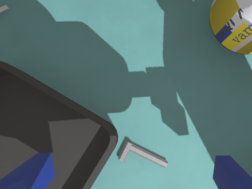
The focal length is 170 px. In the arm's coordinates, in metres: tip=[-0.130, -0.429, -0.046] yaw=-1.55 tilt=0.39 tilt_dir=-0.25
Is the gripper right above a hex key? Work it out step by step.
Hex key: pixel (141, 153)
Where the gripper would land: (133, 158)
Gap right in the image ≈ 0.006 m
Gap up in the image ≈ 0.005 m
Image right, in the arm's axes = (cos(yaw), sin(yaw)) = (cos(-1.55), sin(-1.55)) = (0.021, -1.000)
Image up, in the arm's axes = (-sin(yaw), cos(yaw)) = (1.000, 0.021)
Move = gap right · image right + gap up · image up = 0.006 · (0.021, -1.000) + 0.005 · (1.000, 0.021) = (0.005, -0.006) m
New position = tip + move = (-0.130, -0.429) + (0.005, -0.006) = (-0.125, -0.435) m
Length of the move = √(0.005² + (-0.006)²) = 0.008 m
Lined up (within 0.02 m)? 0.008 < 0.02, so yes
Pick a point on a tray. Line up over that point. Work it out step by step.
Tray: pixel (26, 131)
Where the gripper would land: (133, 158)
Gap right in the image ≈ -0.084 m
Gap up in the image ≈ 0.022 m
Image right, in the arm's axes = (cos(yaw), sin(yaw)) = (cos(-1.55), sin(-1.55)) = (0.021, -1.000)
Image up, in the arm's axes = (-sin(yaw), cos(yaw)) = (1.000, 0.021)
Move = gap right · image right + gap up · image up = -0.084 · (0.021, -1.000) + 0.022 · (1.000, 0.021) = (0.020, 0.084) m
New position = tip + move = (-0.130, -0.429) + (0.020, 0.084) = (-0.110, -0.345) m
Length of the move = √(0.020² + 0.084²) = 0.086 m
Already lined up (within 0.02 m)? 0.086 ≥ 0.02, so no
